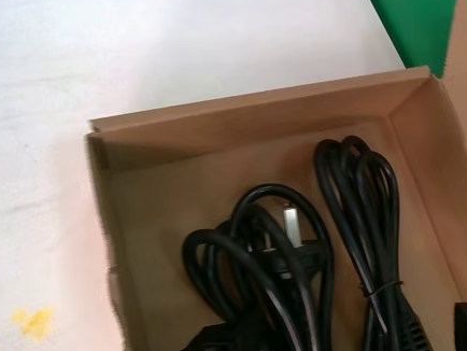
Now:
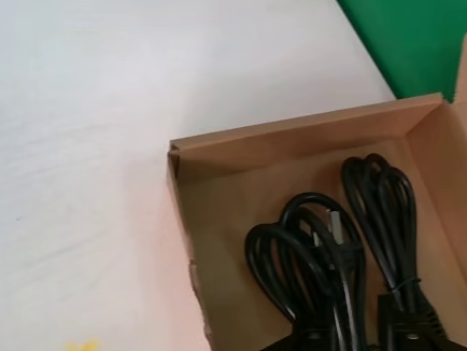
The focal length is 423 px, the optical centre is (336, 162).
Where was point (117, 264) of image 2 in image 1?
[84, 227]
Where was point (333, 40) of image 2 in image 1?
[346, 8]
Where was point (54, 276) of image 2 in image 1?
[10, 233]
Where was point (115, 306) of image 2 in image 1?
[76, 273]
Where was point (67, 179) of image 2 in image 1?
[36, 129]
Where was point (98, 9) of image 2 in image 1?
out of view
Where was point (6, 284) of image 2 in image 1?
out of view
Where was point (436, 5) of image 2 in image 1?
out of view
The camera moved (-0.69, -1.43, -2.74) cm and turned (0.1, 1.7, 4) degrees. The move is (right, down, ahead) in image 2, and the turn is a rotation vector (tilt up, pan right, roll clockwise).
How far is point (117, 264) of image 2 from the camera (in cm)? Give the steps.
Match in image 1: (84, 227)
Lens distortion: small
Corrected for the turn = (84, 227) rotated by (-0.1, -1.7, -4) degrees = (72, 247)
Shift in x = 72 − 117 = -45 px
Pixels from centre = 72 − 336 = -264 px
Depth = (focal length × move right − pixels from centre × move ahead) / shift = (423 × (-0.69) − (-264) × (-2.74)) / (-45) = (-291.87 − 723.36) / (-45) = -1015.23 / (-45) = 22.6 cm
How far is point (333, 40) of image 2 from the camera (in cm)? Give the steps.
Match in image 1: (346, 8)
Lens distortion: small
Corrected for the turn = (346, 8) rotated by (-0.1, -1.7, -4) degrees = (323, 9)
Shift in y = 9 − 40 = -31 px
Pixels from centre = 9 − 162 = -153 px
Depth = (focal length × move down − pixels from centre × move ahead) / shift = (423 × (-1.43) − (-153) × (-2.74)) / (-31) = (-604.89 − 419.22) / (-31) = -1024.11 / (-31) = 33.0 cm
